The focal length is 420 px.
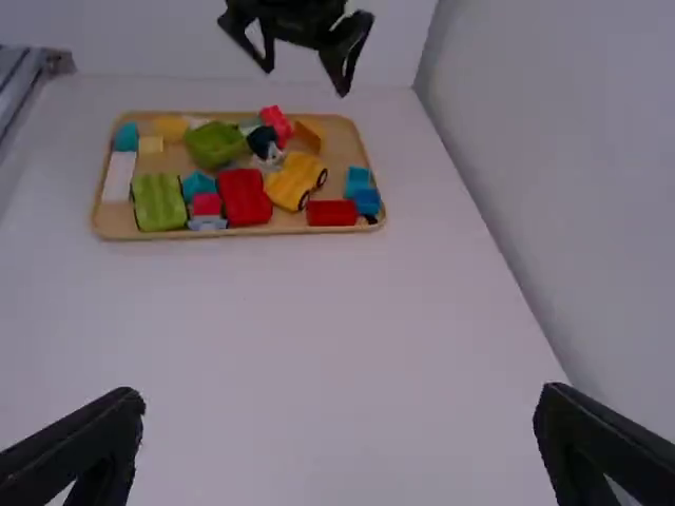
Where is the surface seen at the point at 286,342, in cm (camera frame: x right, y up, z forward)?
(-5.6, -9.0, 44.2)

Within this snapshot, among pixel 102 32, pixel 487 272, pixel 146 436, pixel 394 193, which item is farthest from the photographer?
pixel 102 32

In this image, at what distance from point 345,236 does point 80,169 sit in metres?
0.374

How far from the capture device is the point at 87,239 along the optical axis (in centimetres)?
48.7

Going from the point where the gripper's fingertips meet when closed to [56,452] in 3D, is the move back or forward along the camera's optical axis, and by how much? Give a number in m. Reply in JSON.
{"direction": "back", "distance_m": 0.028}

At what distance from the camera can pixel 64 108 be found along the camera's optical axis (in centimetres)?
64.2

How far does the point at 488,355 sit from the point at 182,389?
1.079 ft

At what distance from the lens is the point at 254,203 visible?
1.734 feet

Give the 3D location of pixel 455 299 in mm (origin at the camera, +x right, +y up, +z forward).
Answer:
(144, -52, 513)

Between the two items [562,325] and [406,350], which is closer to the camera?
[406,350]

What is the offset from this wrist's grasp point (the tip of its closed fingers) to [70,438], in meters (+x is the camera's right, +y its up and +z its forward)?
(-0.047, 0.004, -0.024)

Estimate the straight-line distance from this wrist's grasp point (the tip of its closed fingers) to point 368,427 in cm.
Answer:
33.0

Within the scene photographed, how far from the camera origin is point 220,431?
37.5 cm

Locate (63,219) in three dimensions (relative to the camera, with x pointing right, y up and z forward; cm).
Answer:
(-33.6, 4.7, 50.1)

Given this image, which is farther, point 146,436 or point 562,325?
point 562,325

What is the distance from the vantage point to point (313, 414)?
39.7 centimetres

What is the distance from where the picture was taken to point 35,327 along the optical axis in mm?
411

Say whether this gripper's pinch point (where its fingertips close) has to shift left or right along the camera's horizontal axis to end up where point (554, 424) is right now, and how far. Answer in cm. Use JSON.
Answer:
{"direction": "right", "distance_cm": 4.5}

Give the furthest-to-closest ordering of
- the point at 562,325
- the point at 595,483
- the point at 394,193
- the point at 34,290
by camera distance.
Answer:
1. the point at 394,193
2. the point at 562,325
3. the point at 34,290
4. the point at 595,483

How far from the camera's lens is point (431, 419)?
1.352 feet

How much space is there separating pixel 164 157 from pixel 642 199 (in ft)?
1.925

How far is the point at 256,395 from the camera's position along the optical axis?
400mm

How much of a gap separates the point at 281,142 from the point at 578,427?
0.614 meters

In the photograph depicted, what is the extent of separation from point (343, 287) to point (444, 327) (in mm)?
128

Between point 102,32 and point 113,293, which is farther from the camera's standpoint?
point 102,32

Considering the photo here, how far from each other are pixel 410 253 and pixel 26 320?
439 millimetres

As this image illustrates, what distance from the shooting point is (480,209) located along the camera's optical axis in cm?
66.1
